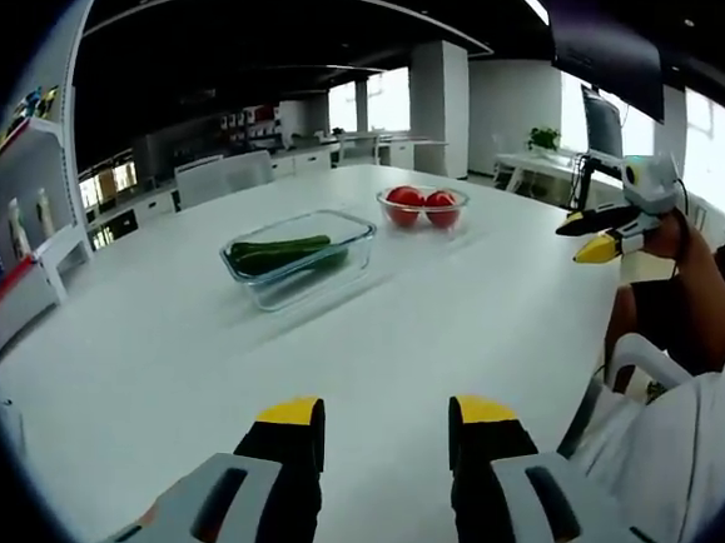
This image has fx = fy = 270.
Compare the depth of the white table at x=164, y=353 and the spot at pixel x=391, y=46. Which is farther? The spot at pixel x=391, y=46.
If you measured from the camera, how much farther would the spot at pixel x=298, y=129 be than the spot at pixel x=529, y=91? 2.73 meters.
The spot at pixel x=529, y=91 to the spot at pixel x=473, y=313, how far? 4.92 meters.
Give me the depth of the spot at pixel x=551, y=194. 2.19 meters.
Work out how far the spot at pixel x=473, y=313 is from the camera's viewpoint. 0.27 meters.
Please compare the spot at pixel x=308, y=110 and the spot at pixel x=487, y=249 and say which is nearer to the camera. The spot at pixel x=487, y=249.
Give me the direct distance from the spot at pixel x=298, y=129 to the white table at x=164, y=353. 6.74 meters.
